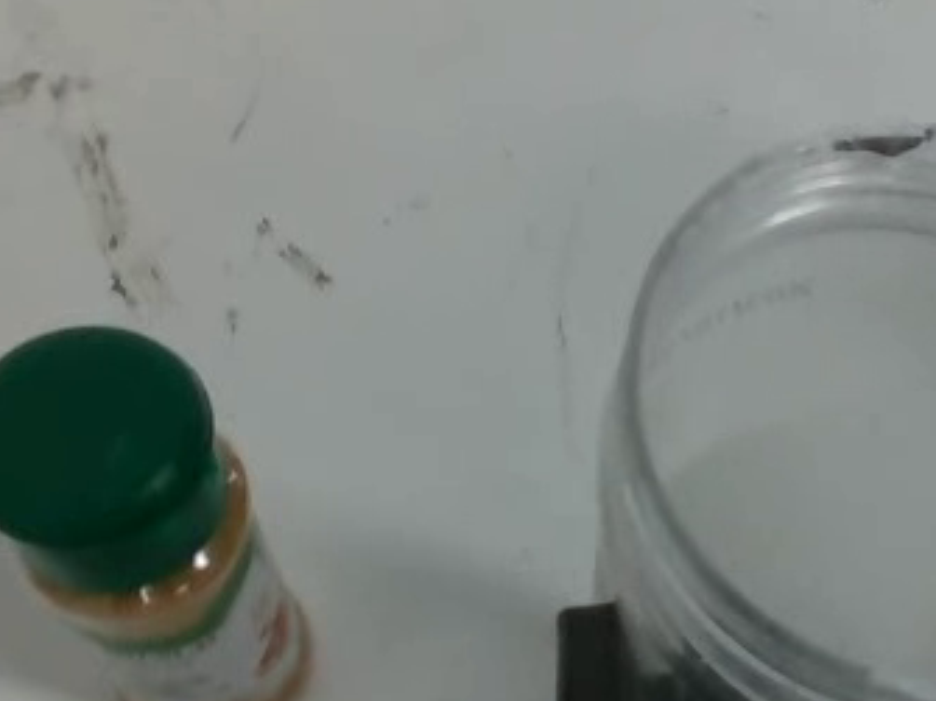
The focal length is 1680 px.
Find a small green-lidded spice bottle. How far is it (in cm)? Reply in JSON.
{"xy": [96, 459], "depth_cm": 24.7}
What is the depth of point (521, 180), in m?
0.392
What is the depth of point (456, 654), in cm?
34.0
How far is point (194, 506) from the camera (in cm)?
25.4
